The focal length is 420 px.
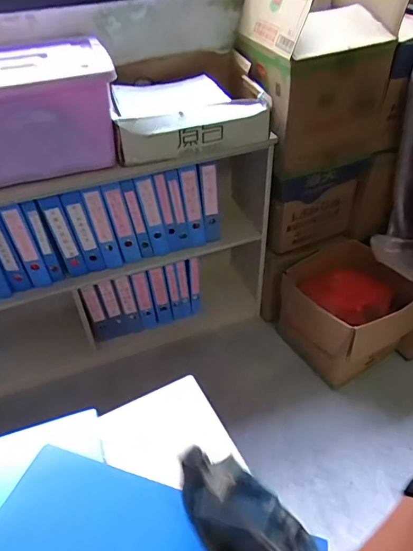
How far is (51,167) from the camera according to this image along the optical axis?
1.100m

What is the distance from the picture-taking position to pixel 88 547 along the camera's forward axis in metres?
0.411

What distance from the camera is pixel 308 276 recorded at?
1.483 metres

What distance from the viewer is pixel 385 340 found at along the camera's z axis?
4.625 feet

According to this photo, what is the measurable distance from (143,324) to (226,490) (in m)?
1.229

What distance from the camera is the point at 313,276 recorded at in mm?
1484

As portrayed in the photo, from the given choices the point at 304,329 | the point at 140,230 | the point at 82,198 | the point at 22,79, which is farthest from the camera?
the point at 304,329

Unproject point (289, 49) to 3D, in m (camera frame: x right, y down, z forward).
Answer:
(0.208, -0.564, 1.049)

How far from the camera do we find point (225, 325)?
5.747ft

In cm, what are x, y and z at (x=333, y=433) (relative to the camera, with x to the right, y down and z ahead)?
(41.8, 51.8, 138.3)

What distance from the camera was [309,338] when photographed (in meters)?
1.471

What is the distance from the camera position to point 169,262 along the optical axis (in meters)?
1.459

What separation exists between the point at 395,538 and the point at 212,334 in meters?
1.396

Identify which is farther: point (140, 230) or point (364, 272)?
point (364, 272)

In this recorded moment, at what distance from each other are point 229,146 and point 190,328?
0.769m

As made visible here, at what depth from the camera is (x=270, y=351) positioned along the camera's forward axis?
5.521 ft

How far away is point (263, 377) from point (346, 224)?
692 millimetres

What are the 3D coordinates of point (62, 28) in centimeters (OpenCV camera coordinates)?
(-38.6, -66.2, 112.8)

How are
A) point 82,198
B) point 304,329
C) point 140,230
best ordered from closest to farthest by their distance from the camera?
point 82,198 → point 140,230 → point 304,329

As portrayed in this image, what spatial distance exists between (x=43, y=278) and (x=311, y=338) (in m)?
0.910

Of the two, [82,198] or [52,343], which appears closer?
[82,198]

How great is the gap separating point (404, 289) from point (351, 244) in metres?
0.248

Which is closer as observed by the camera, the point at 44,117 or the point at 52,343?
the point at 44,117
